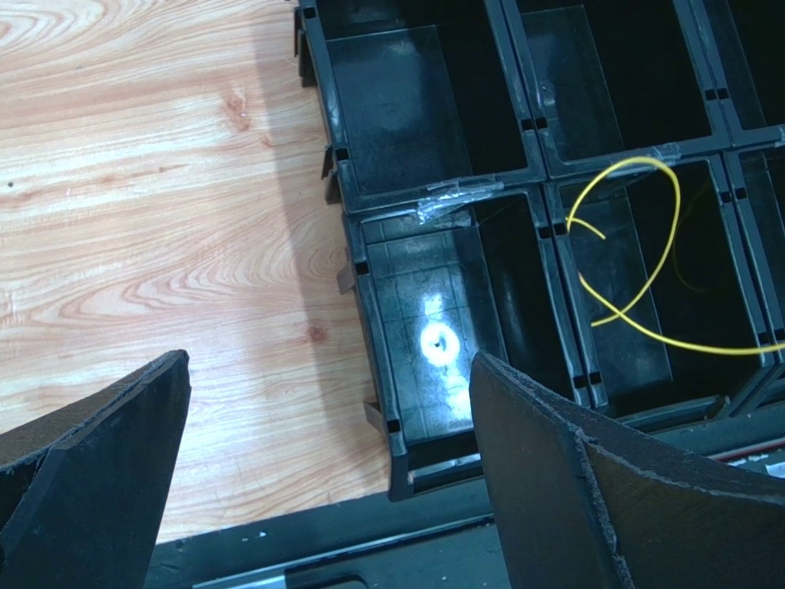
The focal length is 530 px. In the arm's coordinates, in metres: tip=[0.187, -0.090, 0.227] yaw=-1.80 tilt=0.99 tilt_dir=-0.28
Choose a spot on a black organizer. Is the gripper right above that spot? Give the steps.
Black organizer: at (490, 96)
Where the gripper would land: (304, 362)
Error right in the image: about 0.112 m
Error up in the image: about 0.169 m
Image right, in the arm's axes = (cos(yaw), sin(yaw)) = (cos(-1.80), sin(-1.80)) = (-0.227, -0.974)
Image up, in the arm's axes = (-sin(yaw), cos(yaw)) = (0.974, -0.227)
Move = error right * image right + error up * image up = 0.112 * (-0.227, -0.974) + 0.169 * (0.974, -0.227) = (0.139, -0.147) m
Target = tip + move = (0.187, -0.090) + (0.139, -0.147) = (0.326, -0.237) m
Length of the move = sqrt(0.139^2 + (-0.147)^2) = 0.202 m
Lined up (within 0.02 m)? 0.202 >= 0.02, so no
